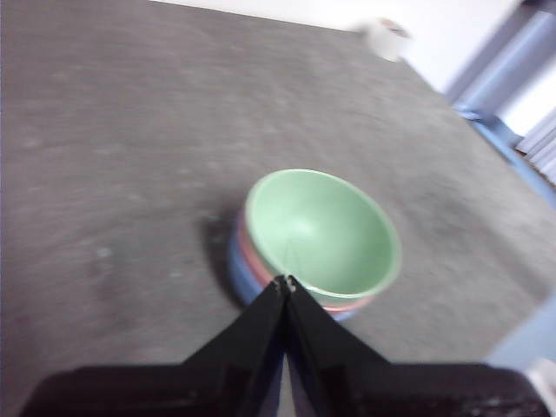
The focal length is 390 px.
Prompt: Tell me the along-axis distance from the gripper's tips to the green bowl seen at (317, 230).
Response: approx. 30.8 centimetres

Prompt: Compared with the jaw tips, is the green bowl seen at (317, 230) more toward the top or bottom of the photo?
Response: top

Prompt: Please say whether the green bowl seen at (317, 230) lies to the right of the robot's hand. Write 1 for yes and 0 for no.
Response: 1

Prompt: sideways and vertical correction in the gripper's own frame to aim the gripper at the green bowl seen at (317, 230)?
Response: 3.7 centimetres right and 11.0 centimetres down

